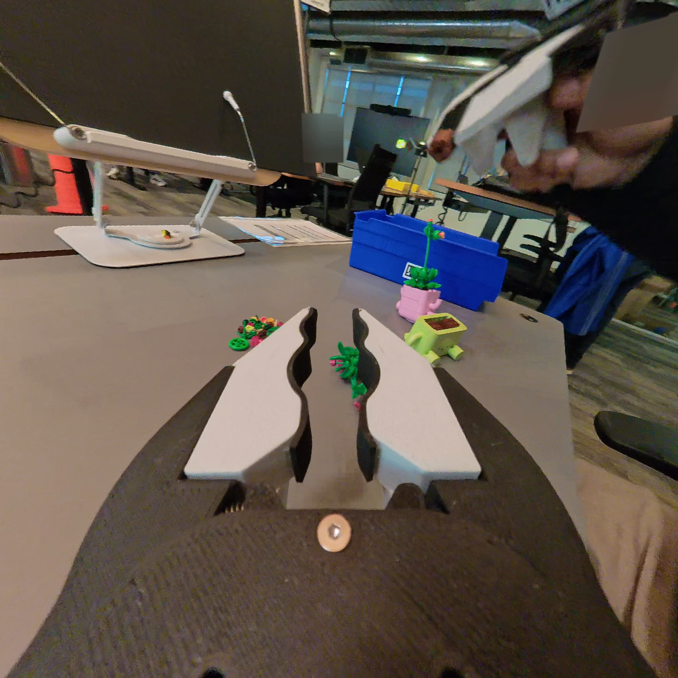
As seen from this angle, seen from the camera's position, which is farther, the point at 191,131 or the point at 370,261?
the point at 370,261

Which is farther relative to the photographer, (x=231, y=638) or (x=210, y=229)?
(x=210, y=229)

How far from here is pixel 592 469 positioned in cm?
28.1

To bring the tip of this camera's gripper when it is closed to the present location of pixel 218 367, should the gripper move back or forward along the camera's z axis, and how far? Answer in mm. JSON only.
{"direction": "forward", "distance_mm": 99}

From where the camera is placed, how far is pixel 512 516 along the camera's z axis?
0.056 metres

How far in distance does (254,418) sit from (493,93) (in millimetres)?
226

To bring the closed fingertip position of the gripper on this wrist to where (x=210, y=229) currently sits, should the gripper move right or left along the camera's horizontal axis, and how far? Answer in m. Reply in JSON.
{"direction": "left", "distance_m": 0.266}

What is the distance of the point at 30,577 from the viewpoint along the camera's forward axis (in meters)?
0.120

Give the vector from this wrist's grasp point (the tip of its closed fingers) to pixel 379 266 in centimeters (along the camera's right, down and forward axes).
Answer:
(7.9, -12.9, 41.1)

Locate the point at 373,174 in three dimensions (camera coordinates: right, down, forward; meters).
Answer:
(0.264, -1.271, 2.205)

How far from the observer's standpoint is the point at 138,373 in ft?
0.740

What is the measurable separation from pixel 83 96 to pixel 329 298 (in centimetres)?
33.7

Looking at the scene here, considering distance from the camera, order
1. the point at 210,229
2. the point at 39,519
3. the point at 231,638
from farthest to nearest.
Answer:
the point at 210,229
the point at 39,519
the point at 231,638

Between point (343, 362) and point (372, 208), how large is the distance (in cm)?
259.3

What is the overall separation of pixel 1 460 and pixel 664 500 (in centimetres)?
191.6

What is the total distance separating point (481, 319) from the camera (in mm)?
505

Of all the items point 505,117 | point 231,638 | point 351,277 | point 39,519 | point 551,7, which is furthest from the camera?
point 351,277

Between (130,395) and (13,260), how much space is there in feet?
0.908

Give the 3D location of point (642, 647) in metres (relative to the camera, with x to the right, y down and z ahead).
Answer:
(0.177, 0.180, 0.166)

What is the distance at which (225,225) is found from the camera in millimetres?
637

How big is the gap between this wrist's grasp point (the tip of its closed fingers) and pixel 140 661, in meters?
0.131

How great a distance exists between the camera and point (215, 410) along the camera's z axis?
0.257ft

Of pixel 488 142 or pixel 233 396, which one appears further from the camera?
pixel 488 142

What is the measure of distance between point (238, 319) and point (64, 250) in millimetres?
262

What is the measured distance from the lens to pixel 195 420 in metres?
0.076

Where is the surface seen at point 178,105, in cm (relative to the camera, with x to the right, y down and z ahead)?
(-19.4, -28.2, 34.4)

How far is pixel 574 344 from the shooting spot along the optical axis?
1.794 m
